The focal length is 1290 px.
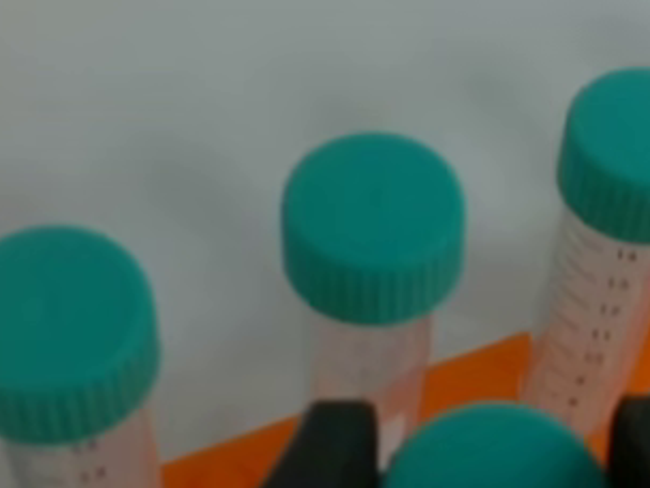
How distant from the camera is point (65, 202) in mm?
303

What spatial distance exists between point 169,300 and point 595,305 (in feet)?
0.443

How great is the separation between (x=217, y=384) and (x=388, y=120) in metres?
0.084

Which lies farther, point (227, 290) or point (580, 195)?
point (227, 290)

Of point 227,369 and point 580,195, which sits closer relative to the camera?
point 580,195

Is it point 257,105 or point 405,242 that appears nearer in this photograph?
point 405,242

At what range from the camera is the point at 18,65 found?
1.082 feet

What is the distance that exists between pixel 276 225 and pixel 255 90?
0.043m

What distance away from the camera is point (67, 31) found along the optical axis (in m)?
0.337

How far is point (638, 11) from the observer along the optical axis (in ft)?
1.142

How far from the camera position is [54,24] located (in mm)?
339

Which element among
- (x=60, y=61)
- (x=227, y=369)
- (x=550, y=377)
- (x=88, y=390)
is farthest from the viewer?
(x=60, y=61)

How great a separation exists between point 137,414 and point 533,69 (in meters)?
0.211

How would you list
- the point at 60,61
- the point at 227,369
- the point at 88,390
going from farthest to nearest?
the point at 60,61
the point at 227,369
the point at 88,390

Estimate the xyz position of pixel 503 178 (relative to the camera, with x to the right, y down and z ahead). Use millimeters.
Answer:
(43, -16, 310)

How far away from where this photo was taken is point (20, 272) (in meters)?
0.140

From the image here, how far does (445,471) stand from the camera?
108 millimetres

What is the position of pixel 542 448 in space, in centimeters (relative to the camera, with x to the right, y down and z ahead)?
(1.8, 1.7, 10.9)

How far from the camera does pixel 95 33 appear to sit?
0.337 m

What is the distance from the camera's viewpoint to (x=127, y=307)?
138 millimetres

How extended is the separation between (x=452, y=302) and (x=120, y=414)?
0.155 meters

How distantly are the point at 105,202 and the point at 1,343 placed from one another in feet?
0.558

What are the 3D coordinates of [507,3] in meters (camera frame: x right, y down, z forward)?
(0.050, -0.066, 0.348)
